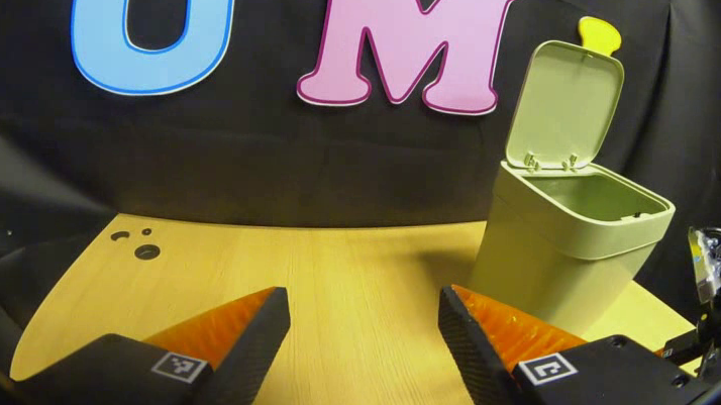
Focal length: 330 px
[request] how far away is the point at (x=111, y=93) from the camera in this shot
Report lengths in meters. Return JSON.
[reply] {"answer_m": 0.380}
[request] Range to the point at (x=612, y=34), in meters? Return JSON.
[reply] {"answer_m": 0.473}
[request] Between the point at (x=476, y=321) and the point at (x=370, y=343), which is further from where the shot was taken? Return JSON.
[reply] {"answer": "point at (x=370, y=343)"}
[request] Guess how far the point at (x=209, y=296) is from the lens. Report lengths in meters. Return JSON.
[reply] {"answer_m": 0.448}
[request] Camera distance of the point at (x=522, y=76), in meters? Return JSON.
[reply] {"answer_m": 0.502}
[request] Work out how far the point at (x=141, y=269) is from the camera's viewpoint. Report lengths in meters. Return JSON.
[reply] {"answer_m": 0.458}
